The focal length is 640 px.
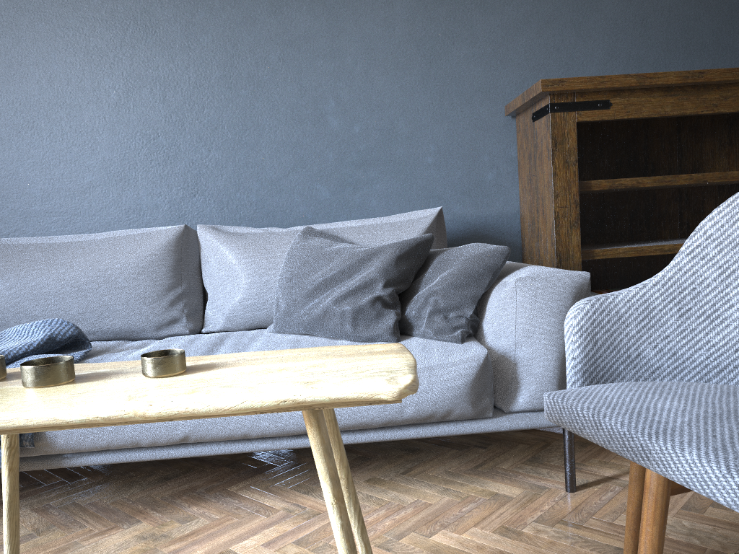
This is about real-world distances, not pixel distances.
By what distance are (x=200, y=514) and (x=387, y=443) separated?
70cm

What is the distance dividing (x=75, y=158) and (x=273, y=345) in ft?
4.03

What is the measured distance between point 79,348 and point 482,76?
5.70 ft

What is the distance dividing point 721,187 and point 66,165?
2.54m

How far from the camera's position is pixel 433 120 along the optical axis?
249 centimetres

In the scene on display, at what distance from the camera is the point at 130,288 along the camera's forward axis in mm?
2114

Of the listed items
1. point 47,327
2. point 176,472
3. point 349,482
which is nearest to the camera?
point 349,482

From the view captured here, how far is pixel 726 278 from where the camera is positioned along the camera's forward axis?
3.90 ft

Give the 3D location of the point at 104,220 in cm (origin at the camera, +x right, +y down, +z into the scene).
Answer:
(-102, -26, 247)

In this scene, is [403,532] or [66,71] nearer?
[403,532]

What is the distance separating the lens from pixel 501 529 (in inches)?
60.4

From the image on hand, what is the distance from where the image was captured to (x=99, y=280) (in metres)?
2.10

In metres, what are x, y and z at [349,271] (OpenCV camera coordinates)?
(-0.06, -0.05, 1.85)

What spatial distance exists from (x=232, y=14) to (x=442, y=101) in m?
0.86

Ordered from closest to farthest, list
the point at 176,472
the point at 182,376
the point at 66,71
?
the point at 182,376, the point at 176,472, the point at 66,71

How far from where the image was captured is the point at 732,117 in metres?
2.49

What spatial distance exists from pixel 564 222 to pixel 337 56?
3.51 feet

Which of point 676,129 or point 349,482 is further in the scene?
point 676,129

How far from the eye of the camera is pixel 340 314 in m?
1.82

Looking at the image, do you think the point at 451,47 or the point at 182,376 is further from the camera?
the point at 451,47

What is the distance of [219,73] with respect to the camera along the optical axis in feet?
7.99

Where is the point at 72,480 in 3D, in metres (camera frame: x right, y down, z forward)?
(-0.95, 0.62, 2.05)

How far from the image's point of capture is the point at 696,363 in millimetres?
1229
